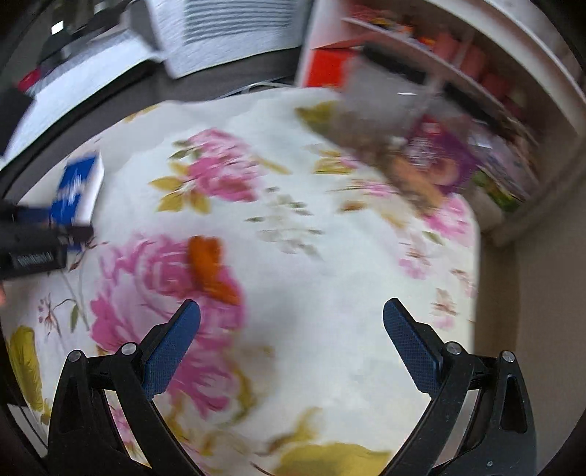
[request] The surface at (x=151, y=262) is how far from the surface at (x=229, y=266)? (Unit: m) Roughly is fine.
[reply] 0.07 m
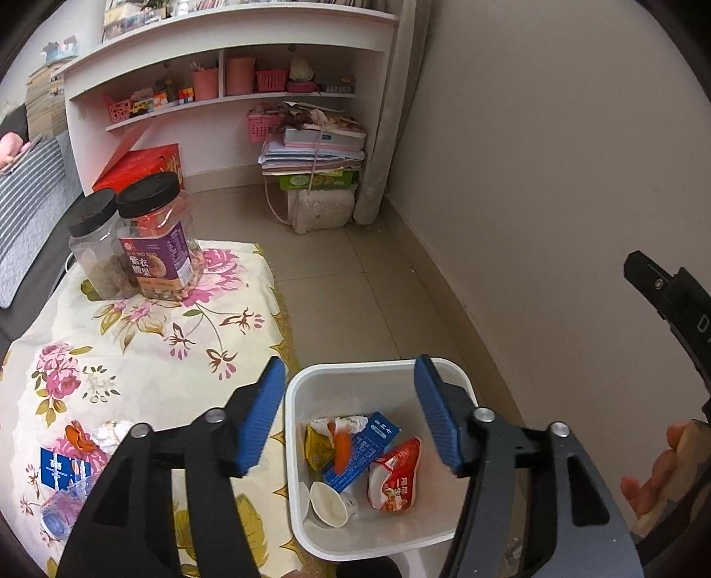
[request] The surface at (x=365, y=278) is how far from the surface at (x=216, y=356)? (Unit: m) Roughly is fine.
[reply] 0.56 m
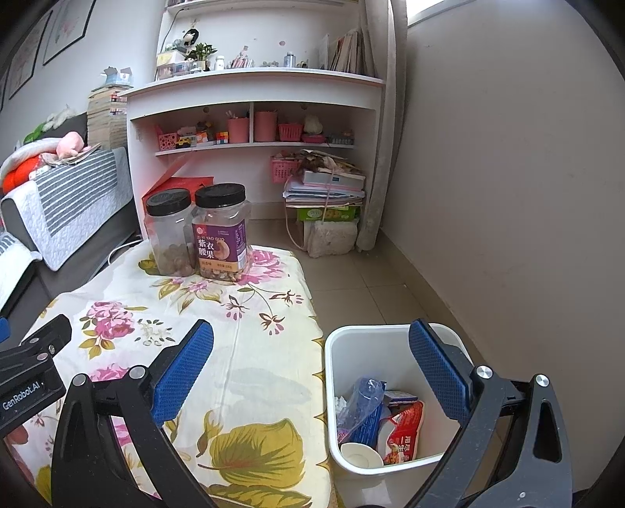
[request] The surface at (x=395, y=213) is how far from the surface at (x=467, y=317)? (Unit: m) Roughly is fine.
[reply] 0.55 m
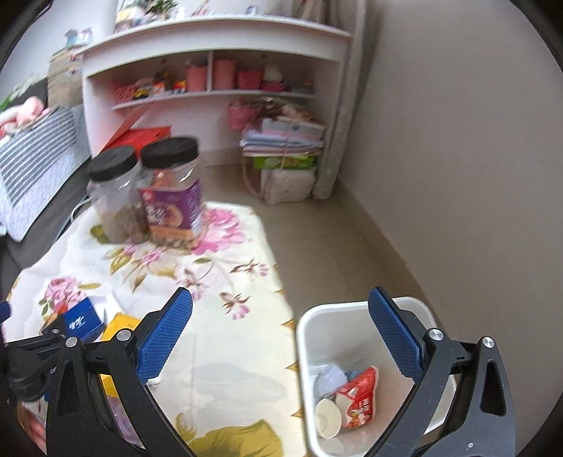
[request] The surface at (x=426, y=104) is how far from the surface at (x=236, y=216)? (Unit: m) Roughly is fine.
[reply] 0.60 m
